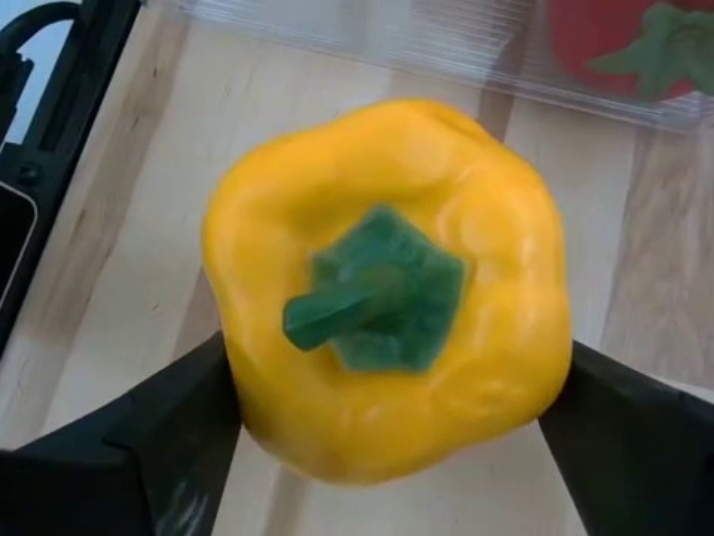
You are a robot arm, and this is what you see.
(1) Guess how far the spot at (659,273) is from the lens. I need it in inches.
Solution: 6.2 in
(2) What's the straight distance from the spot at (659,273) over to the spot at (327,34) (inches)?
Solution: 5.5 in
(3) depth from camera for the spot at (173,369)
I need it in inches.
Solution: 3.2 in
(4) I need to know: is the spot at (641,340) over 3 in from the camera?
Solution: yes
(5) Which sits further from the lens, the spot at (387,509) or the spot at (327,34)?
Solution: the spot at (327,34)
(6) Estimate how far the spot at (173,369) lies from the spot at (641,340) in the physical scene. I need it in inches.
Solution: 5.6 in
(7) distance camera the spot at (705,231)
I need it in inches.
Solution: 6.3 in
